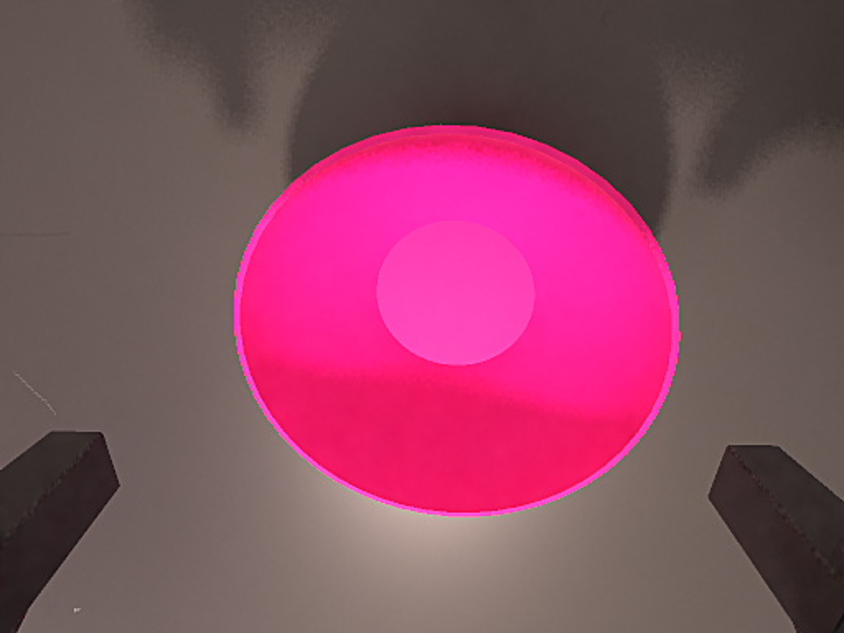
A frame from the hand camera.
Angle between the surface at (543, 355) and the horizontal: 40°
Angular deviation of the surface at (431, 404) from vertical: 48°
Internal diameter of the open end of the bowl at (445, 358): 8.7 cm
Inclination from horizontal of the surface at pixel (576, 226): 49°
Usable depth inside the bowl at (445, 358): 3.1 cm
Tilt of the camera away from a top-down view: 27°
